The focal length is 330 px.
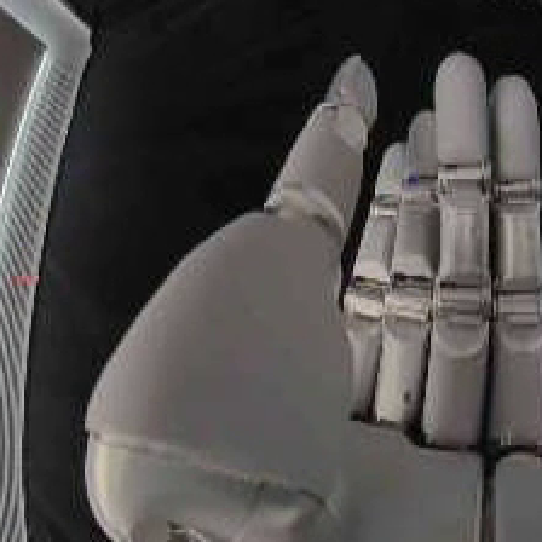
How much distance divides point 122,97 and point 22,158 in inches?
20.33

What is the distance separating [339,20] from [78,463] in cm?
127.9

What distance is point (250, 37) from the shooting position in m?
0.913

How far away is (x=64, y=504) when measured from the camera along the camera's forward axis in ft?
2.924

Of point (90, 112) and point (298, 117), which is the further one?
point (90, 112)

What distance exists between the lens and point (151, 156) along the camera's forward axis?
99.6 centimetres

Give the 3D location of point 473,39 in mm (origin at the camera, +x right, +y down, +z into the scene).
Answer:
(446, -408, 574)

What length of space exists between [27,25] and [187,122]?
1075mm

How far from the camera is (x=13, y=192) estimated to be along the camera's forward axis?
1160mm

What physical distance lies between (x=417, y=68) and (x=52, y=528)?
61.80 inches

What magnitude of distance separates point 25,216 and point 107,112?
19.86 inches

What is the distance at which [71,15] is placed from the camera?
4.422 ft

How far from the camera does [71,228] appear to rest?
1.144 m

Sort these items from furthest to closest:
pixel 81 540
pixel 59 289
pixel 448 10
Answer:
1. pixel 59 289
2. pixel 81 540
3. pixel 448 10

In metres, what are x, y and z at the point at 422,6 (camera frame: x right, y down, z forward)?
(0.369, -0.526, 0.659)

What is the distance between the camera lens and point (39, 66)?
123.6cm

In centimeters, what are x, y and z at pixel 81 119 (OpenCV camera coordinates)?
(-88.6, -52.9, 132.9)

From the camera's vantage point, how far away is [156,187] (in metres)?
0.949

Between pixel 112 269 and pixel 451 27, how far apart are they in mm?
1071

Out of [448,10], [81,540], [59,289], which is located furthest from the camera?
[59,289]

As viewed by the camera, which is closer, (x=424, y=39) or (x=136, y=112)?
(x=424, y=39)

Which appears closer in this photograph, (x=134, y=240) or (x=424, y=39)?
(x=424, y=39)

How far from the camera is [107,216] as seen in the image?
1.040 metres
